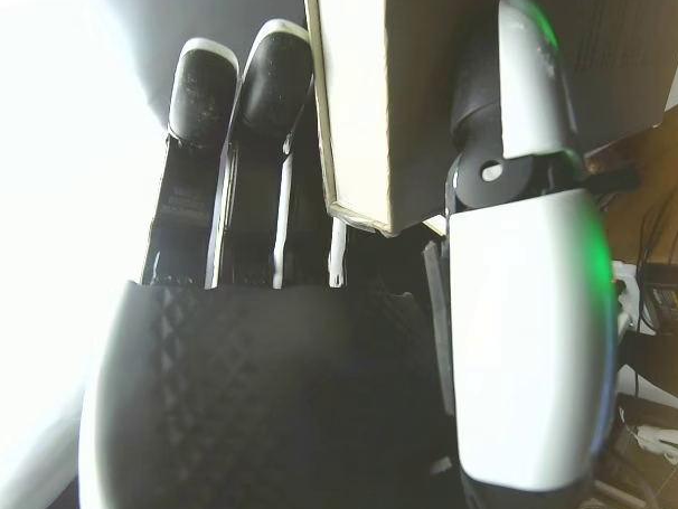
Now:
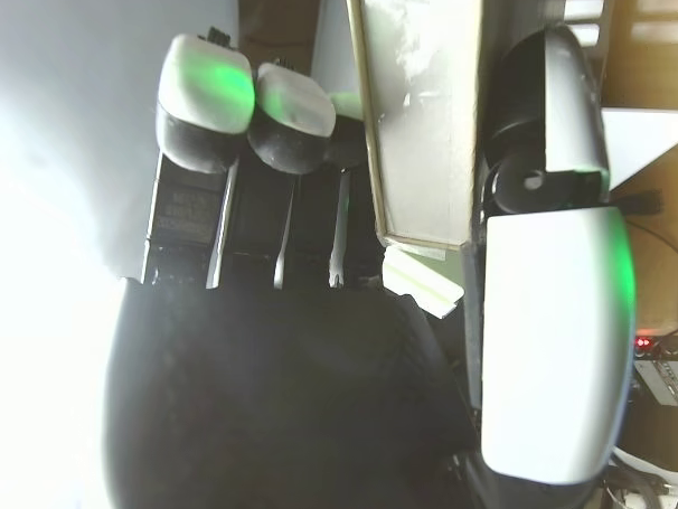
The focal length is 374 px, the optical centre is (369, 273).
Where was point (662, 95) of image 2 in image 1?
out of view
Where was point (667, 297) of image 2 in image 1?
out of view
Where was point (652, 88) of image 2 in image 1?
out of view
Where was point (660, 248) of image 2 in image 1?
out of view
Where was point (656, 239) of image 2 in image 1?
out of view
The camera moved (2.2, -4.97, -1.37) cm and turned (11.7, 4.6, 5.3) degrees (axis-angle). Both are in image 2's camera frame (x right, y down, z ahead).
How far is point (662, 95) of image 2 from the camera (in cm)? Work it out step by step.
In image 1: out of view, so can't triangulate
Depth by eye: about 30.0 cm
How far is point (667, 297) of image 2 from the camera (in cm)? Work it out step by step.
In image 1: out of view, so can't triangulate
Depth by eye: about 68.6 cm
